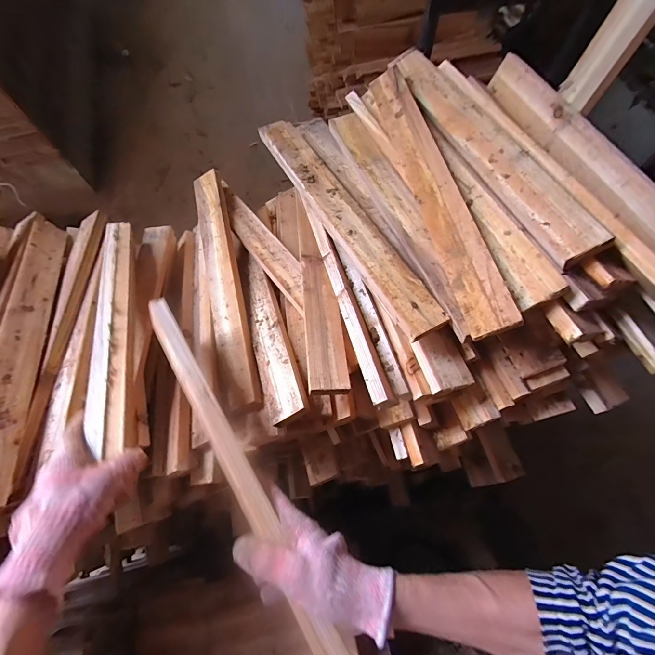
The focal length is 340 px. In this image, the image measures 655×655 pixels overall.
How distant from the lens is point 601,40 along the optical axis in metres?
0.431

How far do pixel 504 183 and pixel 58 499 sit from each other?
574 millimetres

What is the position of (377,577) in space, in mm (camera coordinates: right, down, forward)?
(45, 226, 303)

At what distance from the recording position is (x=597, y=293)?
1.190 ft

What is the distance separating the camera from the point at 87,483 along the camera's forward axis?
0.998 feet

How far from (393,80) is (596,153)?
0.322 metres

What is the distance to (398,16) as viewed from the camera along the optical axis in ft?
3.967

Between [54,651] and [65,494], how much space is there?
630 millimetres

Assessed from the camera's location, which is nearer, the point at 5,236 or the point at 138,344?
the point at 138,344

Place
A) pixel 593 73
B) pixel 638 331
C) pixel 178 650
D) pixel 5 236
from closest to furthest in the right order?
1. pixel 638 331
2. pixel 593 73
3. pixel 5 236
4. pixel 178 650

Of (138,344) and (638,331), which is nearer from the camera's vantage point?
(638,331)

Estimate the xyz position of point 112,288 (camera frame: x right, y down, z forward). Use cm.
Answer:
(-32.8, -5.9, 51.2)

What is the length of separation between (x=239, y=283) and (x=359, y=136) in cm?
32.7

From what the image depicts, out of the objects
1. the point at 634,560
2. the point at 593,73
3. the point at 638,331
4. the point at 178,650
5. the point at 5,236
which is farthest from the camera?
the point at 178,650

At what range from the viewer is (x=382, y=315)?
1.558 ft

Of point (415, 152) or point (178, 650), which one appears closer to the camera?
point (415, 152)

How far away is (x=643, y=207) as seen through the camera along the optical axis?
399 millimetres

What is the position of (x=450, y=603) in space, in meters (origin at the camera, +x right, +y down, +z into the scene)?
(0.109, 0.245, 0.297)

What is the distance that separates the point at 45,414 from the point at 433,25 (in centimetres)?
100.0

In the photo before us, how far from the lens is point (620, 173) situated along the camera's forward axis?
0.413 meters

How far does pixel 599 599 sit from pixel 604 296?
28.1 cm

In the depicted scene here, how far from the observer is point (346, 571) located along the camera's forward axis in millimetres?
303

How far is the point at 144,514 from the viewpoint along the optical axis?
1.905ft
